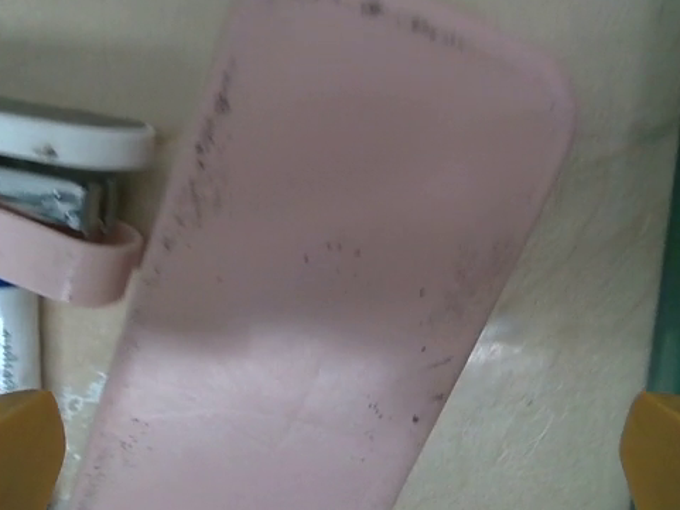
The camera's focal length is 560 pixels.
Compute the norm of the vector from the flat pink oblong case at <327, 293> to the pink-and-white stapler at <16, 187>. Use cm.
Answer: about 7.4cm
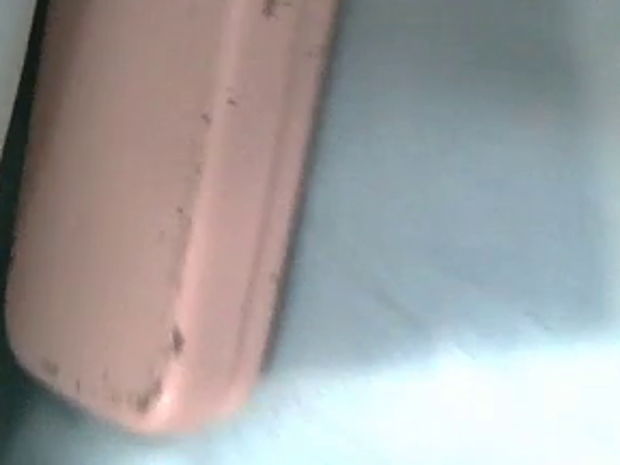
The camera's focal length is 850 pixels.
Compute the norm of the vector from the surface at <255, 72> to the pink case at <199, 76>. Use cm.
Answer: about 1.0cm
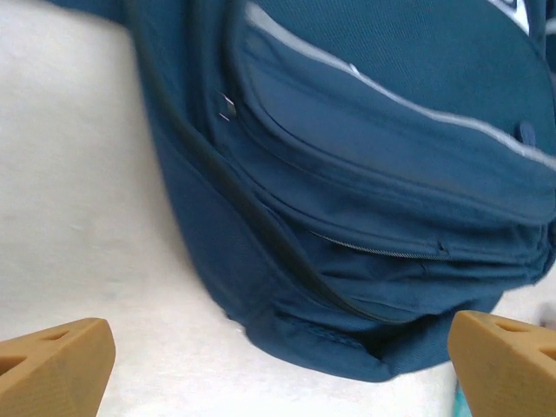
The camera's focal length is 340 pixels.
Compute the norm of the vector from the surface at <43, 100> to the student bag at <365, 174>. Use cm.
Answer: about 15.6cm
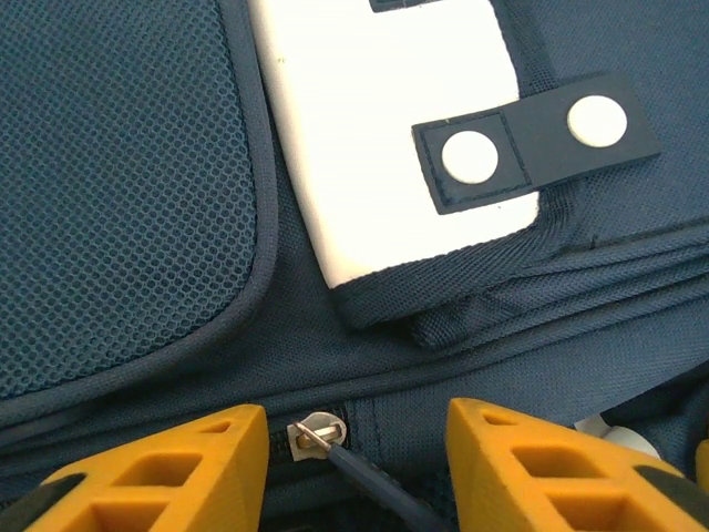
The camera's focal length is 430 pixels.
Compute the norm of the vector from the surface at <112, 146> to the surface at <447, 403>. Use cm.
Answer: about 9.7cm
